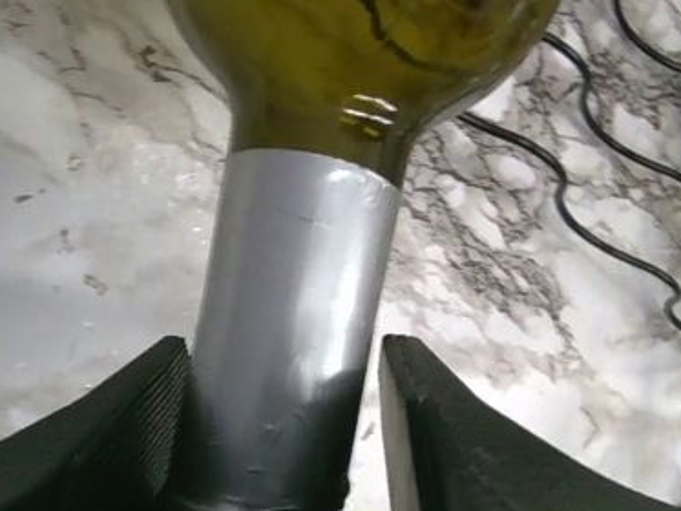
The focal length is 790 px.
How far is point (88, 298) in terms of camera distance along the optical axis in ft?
0.597

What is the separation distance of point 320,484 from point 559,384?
0.210m

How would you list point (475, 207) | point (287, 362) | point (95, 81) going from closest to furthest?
point (287, 362) < point (95, 81) < point (475, 207)

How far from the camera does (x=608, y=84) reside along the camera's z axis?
0.299 m

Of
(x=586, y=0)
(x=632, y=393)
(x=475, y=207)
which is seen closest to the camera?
(x=475, y=207)

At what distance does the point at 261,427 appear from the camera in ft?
0.368

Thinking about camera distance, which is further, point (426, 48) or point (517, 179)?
point (517, 179)

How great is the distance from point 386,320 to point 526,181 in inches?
2.98

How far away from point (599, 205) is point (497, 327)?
69 millimetres

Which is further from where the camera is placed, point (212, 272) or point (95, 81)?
point (95, 81)

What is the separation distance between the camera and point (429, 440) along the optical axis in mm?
101

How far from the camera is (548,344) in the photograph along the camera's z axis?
11.68 inches

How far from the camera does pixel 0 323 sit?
0.170 m

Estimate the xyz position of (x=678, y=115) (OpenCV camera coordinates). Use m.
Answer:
(0.141, -0.058, 0.332)

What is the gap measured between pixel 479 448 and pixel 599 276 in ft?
0.777

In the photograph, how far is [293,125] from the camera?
4.59 inches

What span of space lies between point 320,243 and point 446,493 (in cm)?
4.1

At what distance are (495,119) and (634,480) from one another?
18.7cm

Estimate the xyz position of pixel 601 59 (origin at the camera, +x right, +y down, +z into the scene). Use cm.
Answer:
(9.6, -7.3, 29.4)

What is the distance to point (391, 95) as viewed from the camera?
0.386 feet

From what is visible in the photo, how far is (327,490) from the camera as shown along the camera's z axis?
0.116 metres

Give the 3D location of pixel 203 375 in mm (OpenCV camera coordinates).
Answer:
(-20, 18, 116)
